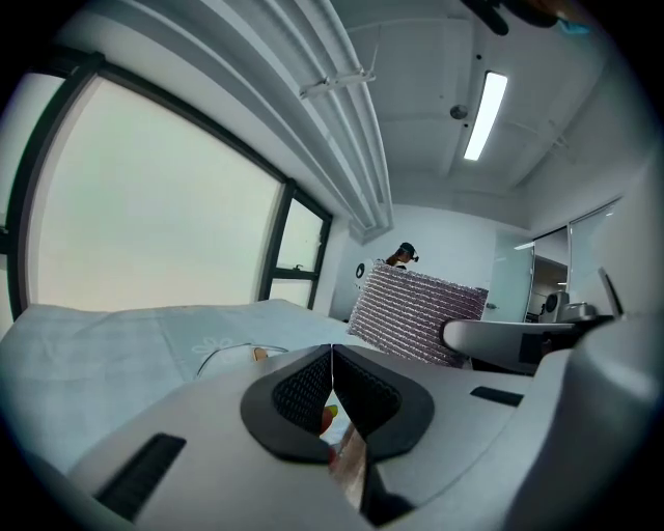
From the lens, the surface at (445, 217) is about 2.371 m away.
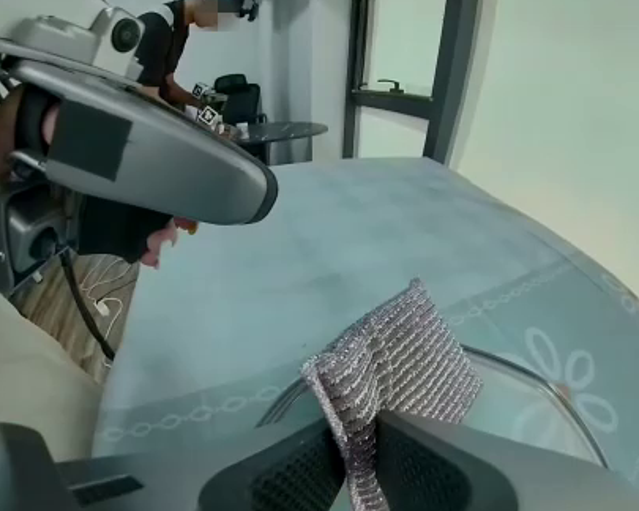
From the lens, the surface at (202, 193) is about 0.077 m away.
